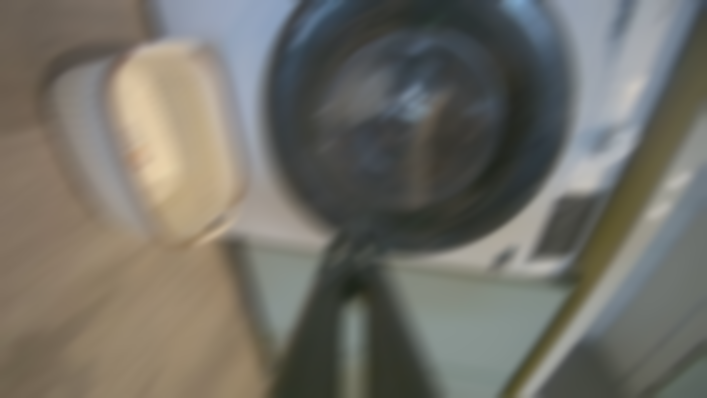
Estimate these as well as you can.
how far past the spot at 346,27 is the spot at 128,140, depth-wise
Roughly 7.4 centimetres.
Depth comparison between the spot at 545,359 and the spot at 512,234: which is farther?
The spot at 545,359.
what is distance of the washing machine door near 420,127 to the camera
Roughly 47.2 centimetres from the viewpoint.
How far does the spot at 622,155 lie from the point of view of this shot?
The camera is 42.7 centimetres from the spot at 622,155.
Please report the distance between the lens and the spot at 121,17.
Roughly 43.6 centimetres.
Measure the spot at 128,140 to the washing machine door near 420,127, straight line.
They're about 50.5 centimetres apart.
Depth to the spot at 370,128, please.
Its depth is about 48.7 centimetres.
